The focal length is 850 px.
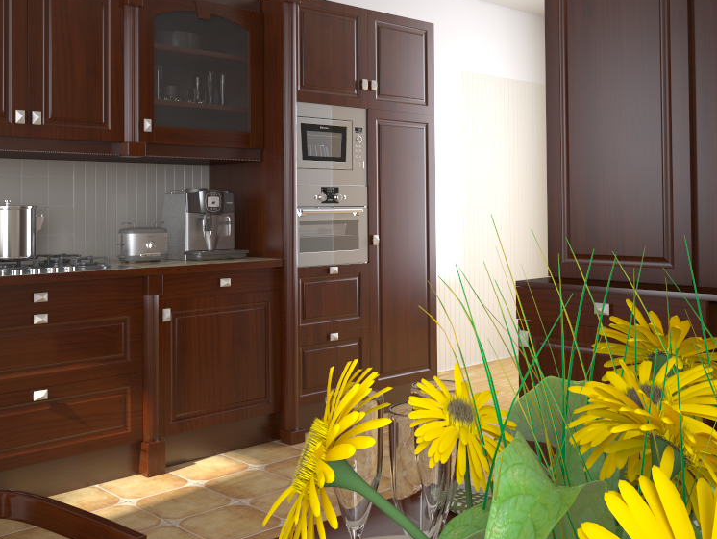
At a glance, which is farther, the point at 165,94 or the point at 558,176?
the point at 165,94

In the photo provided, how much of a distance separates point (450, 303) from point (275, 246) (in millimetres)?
1973

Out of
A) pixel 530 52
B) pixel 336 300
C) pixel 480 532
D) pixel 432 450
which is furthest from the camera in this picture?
pixel 530 52

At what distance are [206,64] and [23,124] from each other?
860 millimetres

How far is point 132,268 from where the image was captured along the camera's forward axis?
329cm

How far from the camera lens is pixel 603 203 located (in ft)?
8.88

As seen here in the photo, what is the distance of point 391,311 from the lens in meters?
4.34

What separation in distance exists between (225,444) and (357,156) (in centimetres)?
147

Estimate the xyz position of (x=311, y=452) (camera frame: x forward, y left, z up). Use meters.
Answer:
(0.35, 0.02, -0.07)

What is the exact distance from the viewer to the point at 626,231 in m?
2.65

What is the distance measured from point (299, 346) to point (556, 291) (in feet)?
5.17

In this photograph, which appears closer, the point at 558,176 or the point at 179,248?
the point at 558,176

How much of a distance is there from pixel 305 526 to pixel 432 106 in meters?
4.29

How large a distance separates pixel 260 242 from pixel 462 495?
316cm

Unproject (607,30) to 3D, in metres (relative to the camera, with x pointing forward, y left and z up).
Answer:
(2.65, -0.80, 0.76)

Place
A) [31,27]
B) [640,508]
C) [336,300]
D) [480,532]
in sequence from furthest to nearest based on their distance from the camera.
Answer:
1. [336,300]
2. [31,27]
3. [480,532]
4. [640,508]

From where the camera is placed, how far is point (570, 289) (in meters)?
2.61

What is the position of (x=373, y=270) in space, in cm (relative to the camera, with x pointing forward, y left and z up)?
(424, -7, -1)

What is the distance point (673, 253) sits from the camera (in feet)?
8.38

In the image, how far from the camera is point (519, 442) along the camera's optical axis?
321 mm

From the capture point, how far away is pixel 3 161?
3.53 meters

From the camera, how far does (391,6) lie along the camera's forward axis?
199 inches

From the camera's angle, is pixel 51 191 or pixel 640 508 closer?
pixel 640 508
